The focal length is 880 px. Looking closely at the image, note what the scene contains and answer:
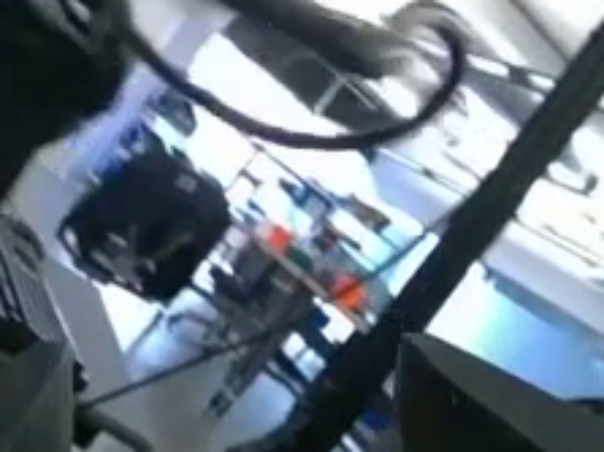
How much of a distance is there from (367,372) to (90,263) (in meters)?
3.553

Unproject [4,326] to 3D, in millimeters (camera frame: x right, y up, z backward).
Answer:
(-338, -114, -956)

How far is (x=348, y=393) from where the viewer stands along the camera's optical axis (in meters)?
0.778

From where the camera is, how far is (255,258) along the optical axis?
16.012ft

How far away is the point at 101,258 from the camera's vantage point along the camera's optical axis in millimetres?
4158

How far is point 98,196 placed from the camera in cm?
411.2

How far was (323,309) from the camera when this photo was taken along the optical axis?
483.4 cm

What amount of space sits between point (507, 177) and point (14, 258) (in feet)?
2.360

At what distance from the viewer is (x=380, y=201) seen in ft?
17.022

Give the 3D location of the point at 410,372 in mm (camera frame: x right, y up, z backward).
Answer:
(12, -17, -104)

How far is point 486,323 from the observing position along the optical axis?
5.369m

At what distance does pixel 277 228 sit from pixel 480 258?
13.610 feet

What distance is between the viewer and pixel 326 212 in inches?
197.20

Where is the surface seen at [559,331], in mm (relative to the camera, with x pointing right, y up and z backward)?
(1446, -607, -5397)

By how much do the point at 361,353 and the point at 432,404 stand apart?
2.259ft

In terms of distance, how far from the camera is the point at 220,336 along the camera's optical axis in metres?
4.740
